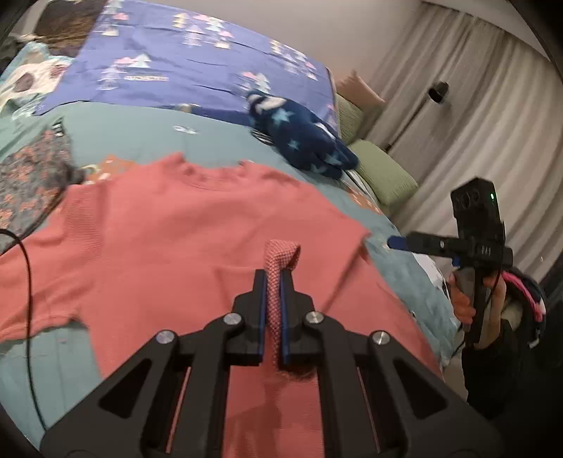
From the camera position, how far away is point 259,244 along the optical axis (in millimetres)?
219

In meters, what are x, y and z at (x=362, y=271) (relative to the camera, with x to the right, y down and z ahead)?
(0.124, 0.066, 0.273)

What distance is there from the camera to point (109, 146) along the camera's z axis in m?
0.268

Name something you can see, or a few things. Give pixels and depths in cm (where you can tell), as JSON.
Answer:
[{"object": "salmon-red knit shirt", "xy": [183, 239], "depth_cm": 18.2}, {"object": "black cable", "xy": [29, 288]}, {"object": "purple sheet", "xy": [183, 63], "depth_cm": 65.8}]

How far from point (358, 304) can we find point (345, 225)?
0.135m

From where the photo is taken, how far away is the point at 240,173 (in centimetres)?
32.0

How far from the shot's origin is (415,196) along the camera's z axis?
123.8 cm

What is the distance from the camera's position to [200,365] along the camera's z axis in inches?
2.14

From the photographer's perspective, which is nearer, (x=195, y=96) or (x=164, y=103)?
(x=164, y=103)

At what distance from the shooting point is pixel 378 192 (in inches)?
45.80

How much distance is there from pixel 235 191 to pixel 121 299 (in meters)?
0.190

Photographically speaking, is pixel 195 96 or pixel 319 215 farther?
pixel 195 96

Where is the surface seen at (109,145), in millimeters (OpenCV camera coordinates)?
(-273, -130, 270)

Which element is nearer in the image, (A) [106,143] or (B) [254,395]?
(B) [254,395]

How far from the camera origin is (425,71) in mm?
999

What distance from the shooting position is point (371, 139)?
4.967ft

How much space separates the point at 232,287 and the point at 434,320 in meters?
0.385

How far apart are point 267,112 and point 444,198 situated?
49.98 inches
